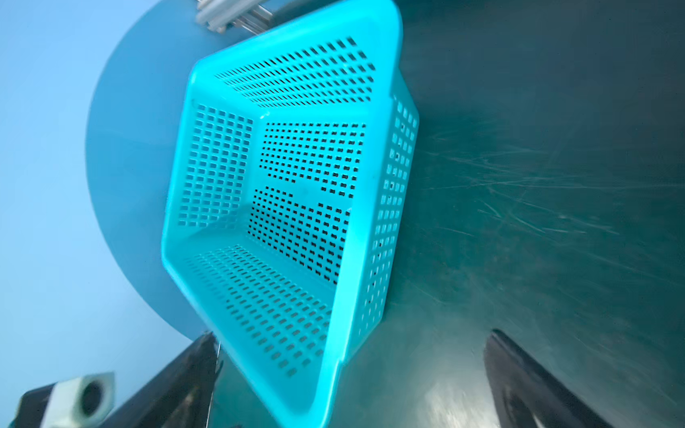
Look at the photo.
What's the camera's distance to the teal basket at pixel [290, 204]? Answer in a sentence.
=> It's roughly 14.6in from the lens.
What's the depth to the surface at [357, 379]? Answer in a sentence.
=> I'd estimate 11.1in.
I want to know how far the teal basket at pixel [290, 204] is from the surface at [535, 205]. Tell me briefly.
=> Somewhere around 10.9in.
